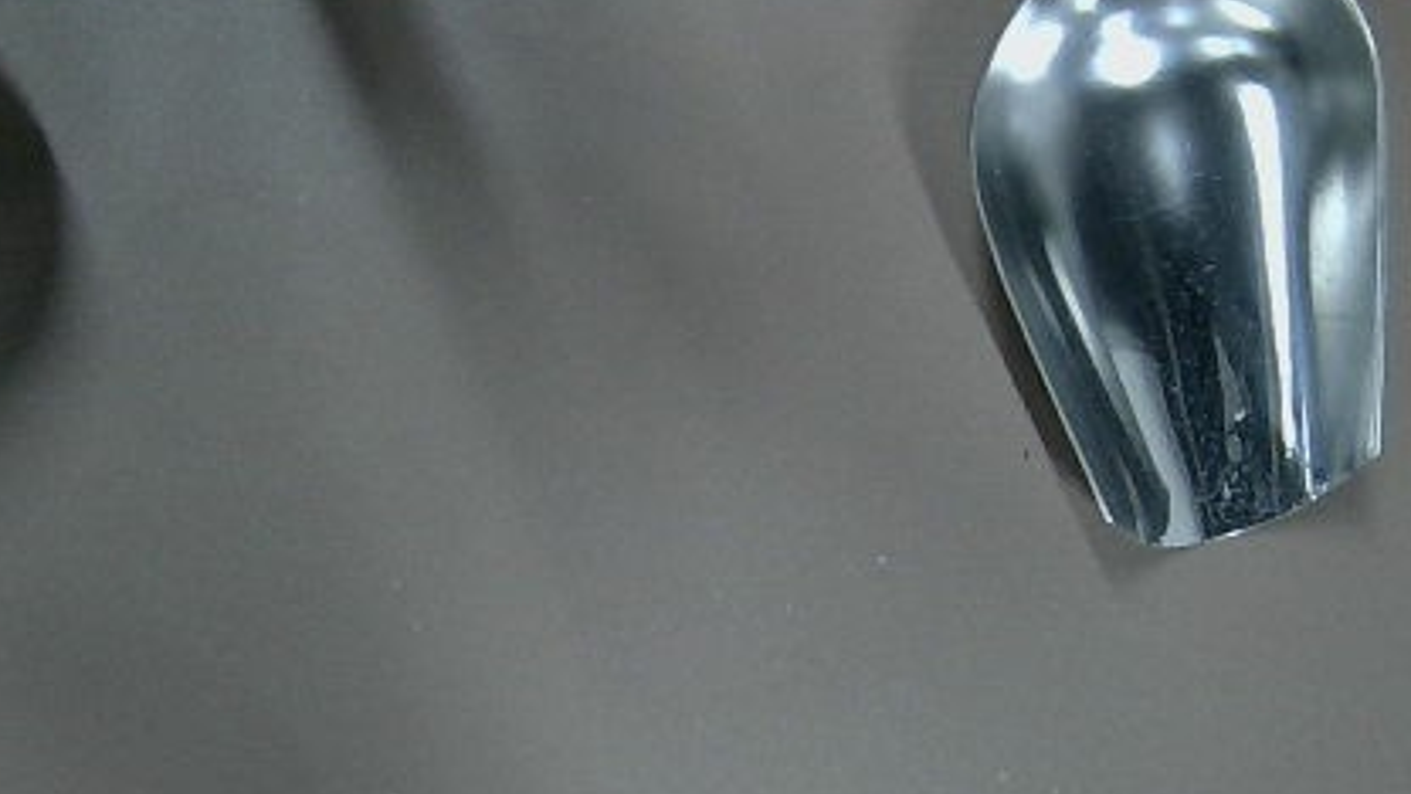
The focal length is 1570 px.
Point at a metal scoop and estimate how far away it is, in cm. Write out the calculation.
Position in the image: (1195, 215)
Opposite edges: (971, 169), (1385, 169)
Apparent size = 1385 - 971 = 414 px
Real size ≈ 9.6 cm
Distance = focal length × real size / apparent size = 1570 × 9.6 / 414 = 36.4 cm
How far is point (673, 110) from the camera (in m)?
0.399
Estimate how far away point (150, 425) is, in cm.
40.2
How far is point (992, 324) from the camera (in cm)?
40.0
